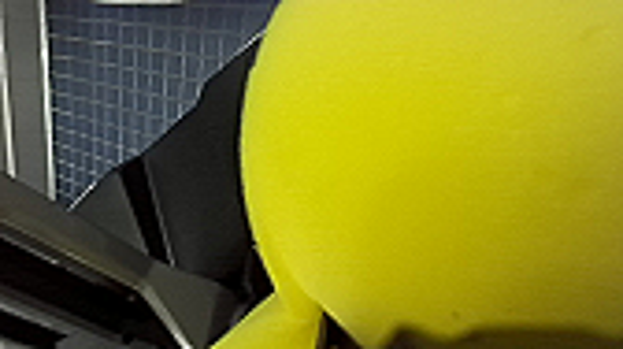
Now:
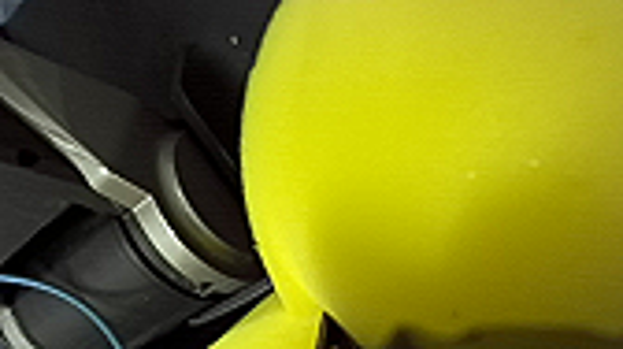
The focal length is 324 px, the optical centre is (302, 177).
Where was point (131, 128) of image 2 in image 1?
[216, 316]
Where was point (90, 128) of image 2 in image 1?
[194, 324]
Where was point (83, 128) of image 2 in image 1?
[190, 325]
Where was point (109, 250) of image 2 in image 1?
out of view
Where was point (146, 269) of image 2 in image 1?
out of view
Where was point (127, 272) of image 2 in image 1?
out of view
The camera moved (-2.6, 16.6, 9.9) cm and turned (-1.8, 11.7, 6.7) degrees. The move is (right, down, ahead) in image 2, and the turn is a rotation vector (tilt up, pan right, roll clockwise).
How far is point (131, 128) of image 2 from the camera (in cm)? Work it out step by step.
Same point in image 1: (216, 316)
Lens distortion: small
Corrected for the turn = (216, 316) rotated by (1.8, -11.7, -6.7) degrees = (160, 327)
Shift in y = 327 - 128 = 199 px
Pixels from centre = 327 - 177 = 150 px
Depth = (focal length * move down - pixels from centre * move ahead) / shift = (324 * 16.6 - 150 * 9.9) / 199 = (5378.4 - 1485) / 199 = 3893.4 / 199 = 19.6 cm
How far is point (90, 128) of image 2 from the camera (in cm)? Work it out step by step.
Same point in image 1: (194, 324)
Lens distortion: small
Corrected for the turn = (194, 324) rotated by (1.8, -11.7, -6.7) degrees = (136, 341)
Shift in y = 341 - 128 = 213 px
Pixels from centre = 341 - 177 = 164 px
Depth = (focal length * move down - pixels from centre * move ahead) / shift = (324 * 16.6 - 164 * 9.9) / 213 = (5378.4 - 1623.6) / 213 = 3754.8 / 213 = 17.6 cm
